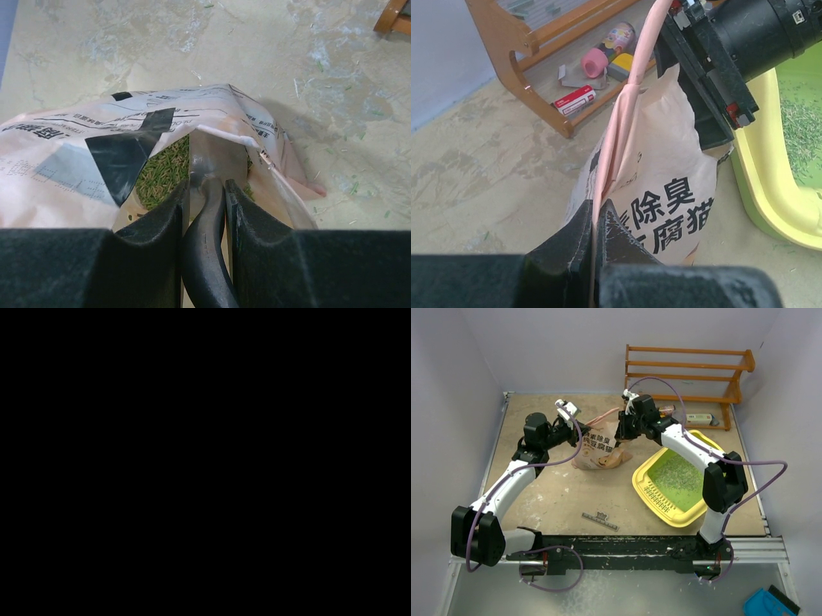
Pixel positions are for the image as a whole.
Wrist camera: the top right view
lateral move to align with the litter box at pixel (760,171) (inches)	7.0 right
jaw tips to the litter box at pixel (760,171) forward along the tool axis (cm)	13.2
